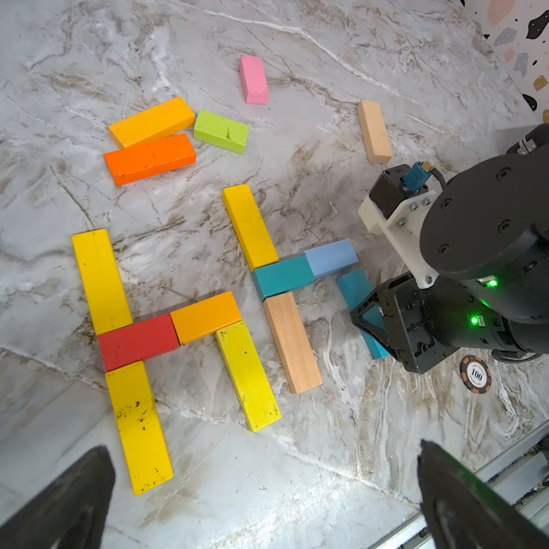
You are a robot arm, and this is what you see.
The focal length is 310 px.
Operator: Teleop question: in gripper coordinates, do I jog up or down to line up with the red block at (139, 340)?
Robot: Down
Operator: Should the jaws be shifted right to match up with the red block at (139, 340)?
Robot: No
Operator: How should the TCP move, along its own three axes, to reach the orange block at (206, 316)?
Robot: Left by 5.3cm; down by 6.4cm; forward by 17.9cm
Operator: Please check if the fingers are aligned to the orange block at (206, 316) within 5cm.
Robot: No
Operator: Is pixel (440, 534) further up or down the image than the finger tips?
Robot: Down
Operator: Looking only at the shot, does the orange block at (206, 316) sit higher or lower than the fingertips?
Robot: Higher
